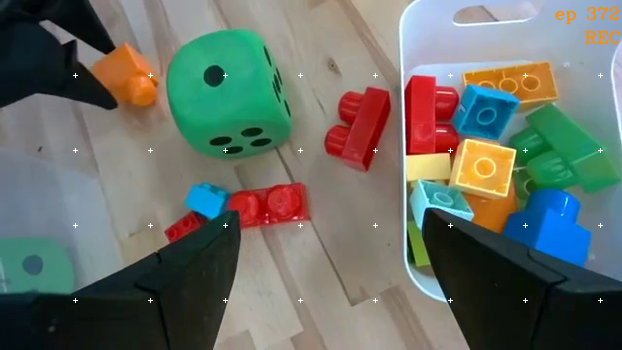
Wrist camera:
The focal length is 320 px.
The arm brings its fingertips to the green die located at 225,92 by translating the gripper 2.8 inches left, 1.2 inches up and 5.3 inches forward.
